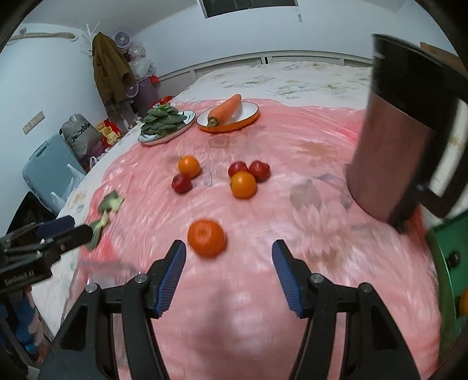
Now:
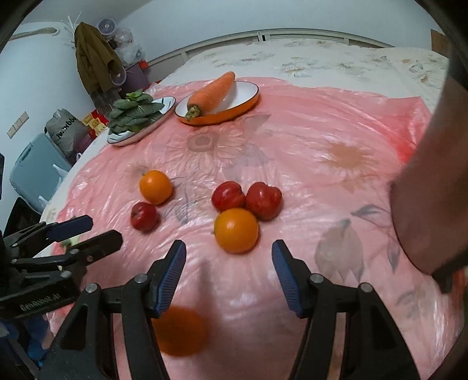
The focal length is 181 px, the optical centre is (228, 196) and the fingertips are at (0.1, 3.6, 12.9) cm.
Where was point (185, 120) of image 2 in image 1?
[206, 128]
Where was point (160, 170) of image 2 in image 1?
[193, 156]
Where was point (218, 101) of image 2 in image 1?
[229, 116]
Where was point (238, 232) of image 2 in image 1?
[244, 183]
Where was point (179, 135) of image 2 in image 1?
[202, 138]
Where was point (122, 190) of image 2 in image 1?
[161, 170]
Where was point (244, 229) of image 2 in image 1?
[248, 182]
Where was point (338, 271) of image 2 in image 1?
[304, 204]
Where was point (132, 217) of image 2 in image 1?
[174, 182]
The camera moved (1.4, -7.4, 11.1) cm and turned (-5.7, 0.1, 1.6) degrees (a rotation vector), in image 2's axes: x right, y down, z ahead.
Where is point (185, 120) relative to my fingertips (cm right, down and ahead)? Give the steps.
Match in image 1: (206, 128)
Lens distortion: too large to triangulate
Estimated depth ≈ 29.5 cm
Right of the camera ≈ -7.7 cm
Down from the camera ≈ -13.5 cm
Offset = (right, down, depth) - fingertips = (-7.7, -13.5, 29.5) - (0.1, 3.6, 12.9) = (-7.8, -17.1, 16.6) cm
Between the fingers? no
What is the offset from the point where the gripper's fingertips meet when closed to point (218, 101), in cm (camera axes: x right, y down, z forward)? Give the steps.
Match in image 1: (229, 116)
Lens distortion: too large to triangulate
Estimated depth ≈ 29.2 cm
Right of the camera ≈ -1.9 cm
Down from the camera ≈ -16.9 cm
Offset = (right, down, depth) - fingertips = (-1.9, -16.9, 29.2) - (0.1, 3.6, 12.9) = (-2.0, -20.5, 16.3) cm
Between the fingers? no
